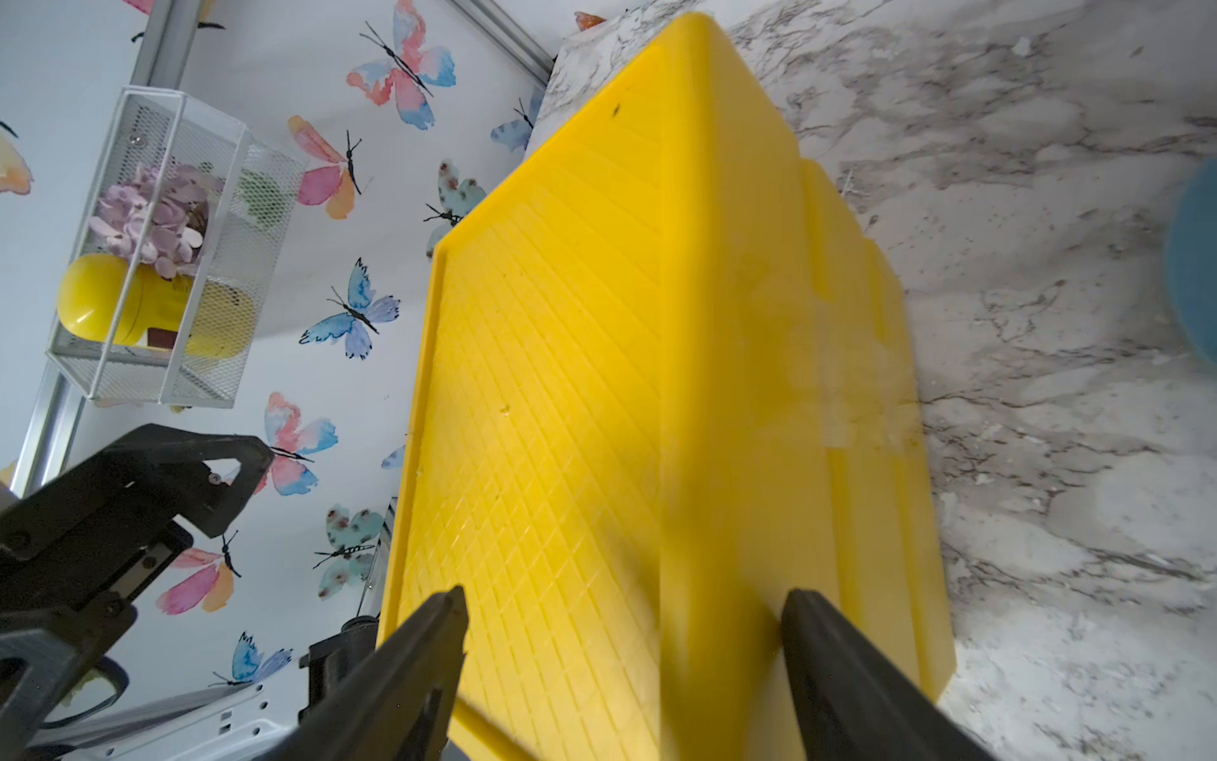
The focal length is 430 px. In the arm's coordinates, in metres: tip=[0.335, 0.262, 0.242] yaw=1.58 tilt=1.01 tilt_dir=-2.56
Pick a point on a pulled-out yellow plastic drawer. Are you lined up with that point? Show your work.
Pulled-out yellow plastic drawer: pixel (665, 453)
Where the gripper would land if it went straight down: (649, 613)
Gap right in the picture ≈ 0.019 m
Gap up in the picture ≈ 0.033 m
Picture right, in the arm's axes = (cos(yaw), sin(yaw)) = (cos(1.58), sin(1.58)) = (-0.009, 1.000)
Picture up, in the arm's axes = (-sin(yaw), cos(yaw)) = (-1.000, -0.009)
Move = gap right · picture right + gap up · picture up = 0.019 · (-0.009, 1.000) + 0.033 · (-1.000, -0.009) = (-0.033, 0.019) m
Target = tip + move = (0.335, 0.262) + (-0.033, 0.019) = (0.302, 0.281) m
Distance to move = √((-0.033)² + 0.019²) = 0.038 m
Lined up (within 0.02 m)? 0.038 ≥ 0.02, so no
